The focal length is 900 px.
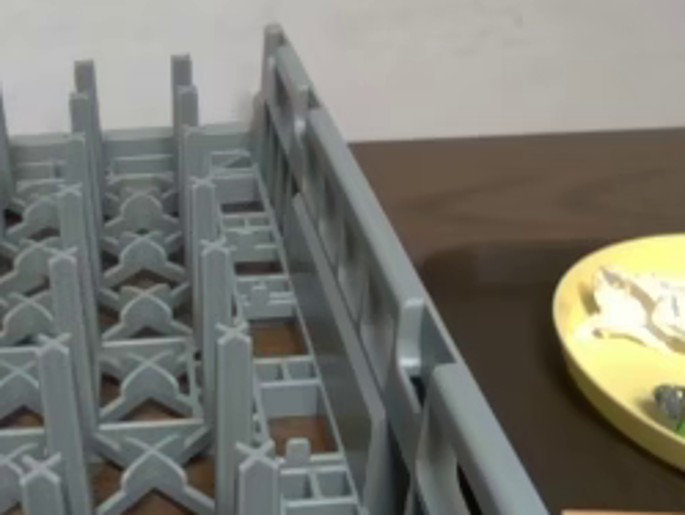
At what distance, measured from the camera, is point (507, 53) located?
2.041ft

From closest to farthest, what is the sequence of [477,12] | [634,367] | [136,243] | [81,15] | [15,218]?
[634,367] → [136,243] → [15,218] → [81,15] → [477,12]

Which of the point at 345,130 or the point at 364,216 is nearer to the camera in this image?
the point at 364,216

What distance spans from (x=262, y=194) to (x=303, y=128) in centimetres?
11.7

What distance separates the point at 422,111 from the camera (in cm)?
62.9

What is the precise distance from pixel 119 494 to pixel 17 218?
0.244 metres

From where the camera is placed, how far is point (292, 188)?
442 mm

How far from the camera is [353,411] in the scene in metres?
0.330

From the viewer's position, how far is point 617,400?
0.367 m

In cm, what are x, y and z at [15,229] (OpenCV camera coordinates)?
(-18.2, -1.6, 47.4)

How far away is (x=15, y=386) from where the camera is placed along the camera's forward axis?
348 millimetres

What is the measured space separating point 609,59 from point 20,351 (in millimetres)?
446

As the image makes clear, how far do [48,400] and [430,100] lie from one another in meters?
0.423

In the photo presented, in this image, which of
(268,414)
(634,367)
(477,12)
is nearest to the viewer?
(268,414)

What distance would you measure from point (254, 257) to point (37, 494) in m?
0.267

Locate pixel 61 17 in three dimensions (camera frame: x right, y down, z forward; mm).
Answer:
(-178, -152, 549)

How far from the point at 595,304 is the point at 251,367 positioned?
0.705ft

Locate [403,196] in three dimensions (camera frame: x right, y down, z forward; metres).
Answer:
(0.033, -0.036, 0.558)

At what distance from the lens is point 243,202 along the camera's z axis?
524mm

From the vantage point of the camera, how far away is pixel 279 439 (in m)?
0.354

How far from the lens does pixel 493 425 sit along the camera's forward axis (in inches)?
8.71

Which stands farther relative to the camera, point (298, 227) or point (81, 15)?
point (81, 15)

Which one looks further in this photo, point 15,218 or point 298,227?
point 15,218
